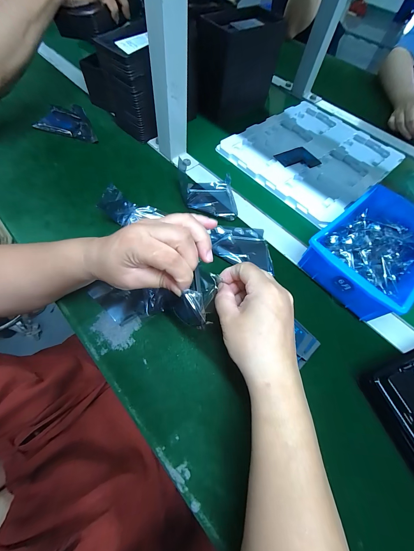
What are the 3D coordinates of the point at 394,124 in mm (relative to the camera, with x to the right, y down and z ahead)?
(469, -382, 576)

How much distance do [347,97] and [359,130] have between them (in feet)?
1.29

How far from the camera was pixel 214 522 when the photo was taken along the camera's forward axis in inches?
8.86

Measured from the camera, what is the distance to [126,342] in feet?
0.94

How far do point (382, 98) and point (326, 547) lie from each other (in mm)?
1107

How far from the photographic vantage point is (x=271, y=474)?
172 millimetres

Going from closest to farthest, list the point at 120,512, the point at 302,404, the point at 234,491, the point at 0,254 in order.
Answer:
the point at 302,404, the point at 120,512, the point at 234,491, the point at 0,254

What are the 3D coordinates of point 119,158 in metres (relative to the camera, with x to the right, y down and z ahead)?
(-0.170, -0.227, 0.435)

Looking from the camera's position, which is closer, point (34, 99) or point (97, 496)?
point (97, 496)

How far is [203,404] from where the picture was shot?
10.44 inches

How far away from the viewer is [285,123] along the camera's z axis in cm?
54.3

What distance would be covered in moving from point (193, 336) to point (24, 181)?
0.40m

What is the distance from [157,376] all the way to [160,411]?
3.5 centimetres

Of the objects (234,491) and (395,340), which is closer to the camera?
(234,491)

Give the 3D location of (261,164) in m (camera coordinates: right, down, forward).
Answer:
(0.111, -0.229, 0.467)

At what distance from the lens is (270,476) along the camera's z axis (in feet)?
0.56

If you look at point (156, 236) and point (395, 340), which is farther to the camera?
point (395, 340)

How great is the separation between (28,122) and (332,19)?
69.8 cm

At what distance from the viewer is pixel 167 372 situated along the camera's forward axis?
10.94 inches

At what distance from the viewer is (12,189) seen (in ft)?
1.27

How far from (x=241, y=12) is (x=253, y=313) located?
2.044 feet

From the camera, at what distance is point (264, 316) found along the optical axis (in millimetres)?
193

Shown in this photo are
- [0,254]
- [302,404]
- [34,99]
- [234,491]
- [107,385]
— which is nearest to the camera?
[302,404]
